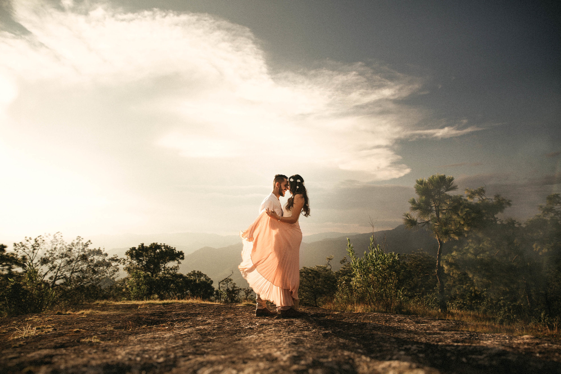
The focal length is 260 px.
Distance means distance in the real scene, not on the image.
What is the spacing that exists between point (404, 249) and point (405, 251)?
3064 mm

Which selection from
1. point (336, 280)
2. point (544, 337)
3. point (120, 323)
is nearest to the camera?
point (544, 337)

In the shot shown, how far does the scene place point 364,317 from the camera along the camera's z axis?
14.8ft

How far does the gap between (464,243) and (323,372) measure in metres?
33.1

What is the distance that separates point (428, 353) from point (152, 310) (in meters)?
5.80

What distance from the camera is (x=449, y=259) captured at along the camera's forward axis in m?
25.5

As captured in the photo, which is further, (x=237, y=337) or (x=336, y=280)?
(x=336, y=280)

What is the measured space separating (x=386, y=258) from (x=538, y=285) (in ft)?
79.1

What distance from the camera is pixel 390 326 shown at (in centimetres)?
365

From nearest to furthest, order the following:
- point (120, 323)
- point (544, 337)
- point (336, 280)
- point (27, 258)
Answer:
point (544, 337), point (120, 323), point (27, 258), point (336, 280)

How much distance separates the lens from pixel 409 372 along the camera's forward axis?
1.60 meters

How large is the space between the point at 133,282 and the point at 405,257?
30.0m

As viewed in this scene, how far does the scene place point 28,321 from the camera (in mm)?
4262

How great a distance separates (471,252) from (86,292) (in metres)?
34.7

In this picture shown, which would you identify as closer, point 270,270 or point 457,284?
point 270,270

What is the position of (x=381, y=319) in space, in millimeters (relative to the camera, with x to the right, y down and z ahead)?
(1658, 2172, 4227)

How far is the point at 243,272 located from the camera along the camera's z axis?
17.3ft

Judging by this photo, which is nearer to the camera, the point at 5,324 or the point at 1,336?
the point at 1,336

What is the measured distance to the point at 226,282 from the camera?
12586mm

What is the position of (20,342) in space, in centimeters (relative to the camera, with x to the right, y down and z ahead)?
(-261, 156, 259)

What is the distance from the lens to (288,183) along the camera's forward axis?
5.10 metres

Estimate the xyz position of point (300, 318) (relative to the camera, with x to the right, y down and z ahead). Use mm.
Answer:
(336, 2196, 4324)

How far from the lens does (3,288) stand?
7.36 m
